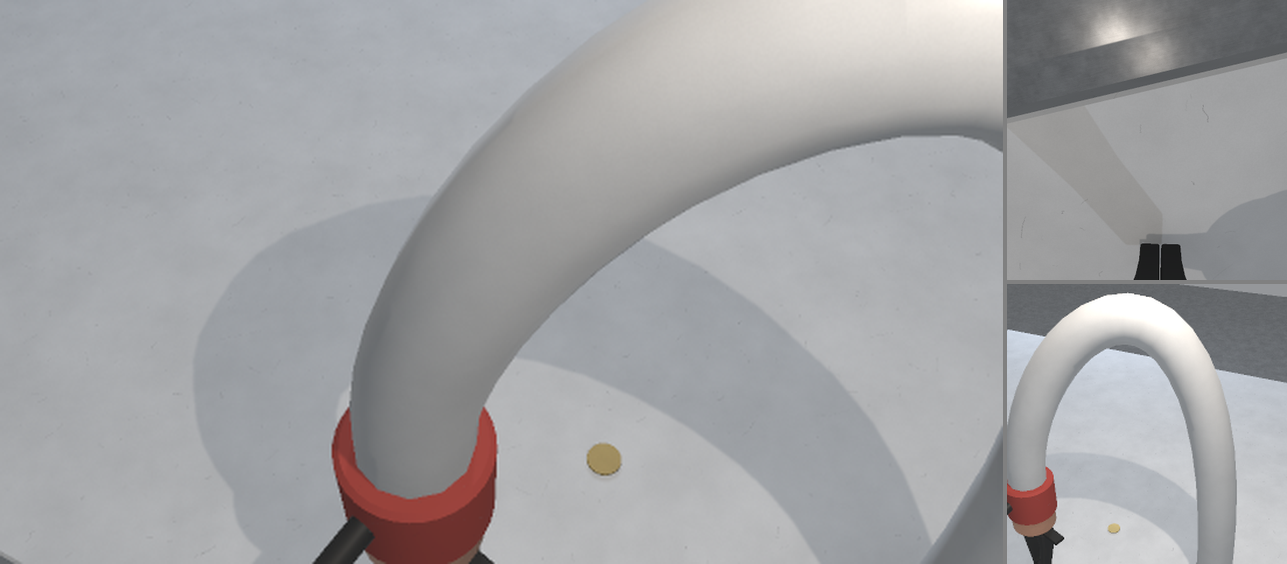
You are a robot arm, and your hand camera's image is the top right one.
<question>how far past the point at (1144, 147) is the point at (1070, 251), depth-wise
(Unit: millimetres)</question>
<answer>about 26 millimetres</answer>
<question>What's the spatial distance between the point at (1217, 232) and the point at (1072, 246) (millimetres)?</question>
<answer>about 80 millimetres</answer>
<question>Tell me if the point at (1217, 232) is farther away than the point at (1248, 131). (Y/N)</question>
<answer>Y</answer>
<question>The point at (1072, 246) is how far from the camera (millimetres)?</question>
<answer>about 155 millimetres</answer>
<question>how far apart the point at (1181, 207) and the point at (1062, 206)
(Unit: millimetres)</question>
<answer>about 61 millimetres</answer>
